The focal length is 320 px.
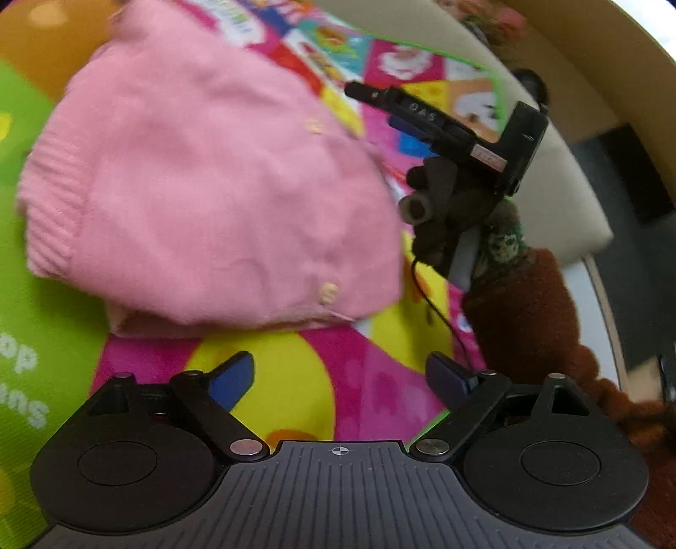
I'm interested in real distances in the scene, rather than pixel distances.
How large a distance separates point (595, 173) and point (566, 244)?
52.0cm

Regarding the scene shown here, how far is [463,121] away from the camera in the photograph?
50.6 centimetres

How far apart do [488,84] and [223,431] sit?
0.674m

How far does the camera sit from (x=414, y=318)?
341mm

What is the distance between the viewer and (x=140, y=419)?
0.199 ft

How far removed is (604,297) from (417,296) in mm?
397

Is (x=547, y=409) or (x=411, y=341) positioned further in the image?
(x=411, y=341)

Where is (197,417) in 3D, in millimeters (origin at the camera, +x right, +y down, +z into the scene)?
(-36, 35, 68)

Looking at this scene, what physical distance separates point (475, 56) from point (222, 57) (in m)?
0.637

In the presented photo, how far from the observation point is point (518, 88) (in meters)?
0.473

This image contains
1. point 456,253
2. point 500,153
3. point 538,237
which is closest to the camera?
point 500,153

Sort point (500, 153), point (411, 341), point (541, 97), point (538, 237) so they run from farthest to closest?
point (541, 97) > point (538, 237) > point (411, 341) > point (500, 153)

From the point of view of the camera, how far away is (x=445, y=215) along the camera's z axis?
26.4cm

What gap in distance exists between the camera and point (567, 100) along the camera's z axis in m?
0.837

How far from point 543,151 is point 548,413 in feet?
1.816

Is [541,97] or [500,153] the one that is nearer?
[500,153]

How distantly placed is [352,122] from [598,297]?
0.524 meters

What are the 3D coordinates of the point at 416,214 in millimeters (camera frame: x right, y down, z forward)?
(71, -60, 282)

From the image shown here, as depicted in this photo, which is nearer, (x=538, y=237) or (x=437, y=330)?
(x=437, y=330)

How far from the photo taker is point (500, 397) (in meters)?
0.079

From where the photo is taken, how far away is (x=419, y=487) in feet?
0.153

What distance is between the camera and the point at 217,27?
0.226 meters

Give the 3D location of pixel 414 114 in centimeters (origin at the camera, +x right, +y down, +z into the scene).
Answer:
(5.8, -13.0, 22.0)
